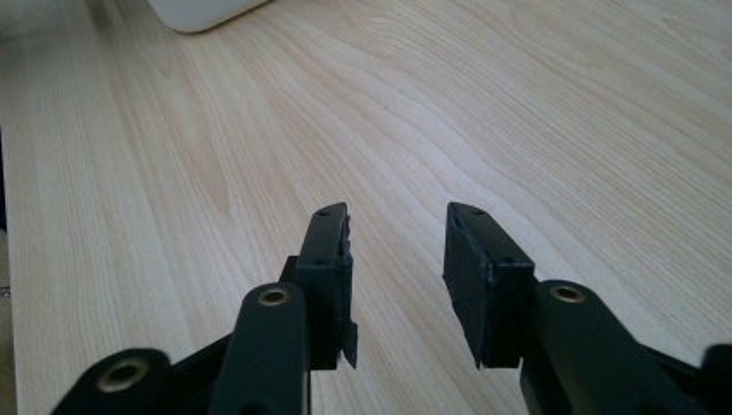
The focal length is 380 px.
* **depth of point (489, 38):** 9.8 in
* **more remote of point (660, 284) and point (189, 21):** Point (189, 21)
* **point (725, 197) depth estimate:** 6.9 in
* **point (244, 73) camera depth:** 10.4 in
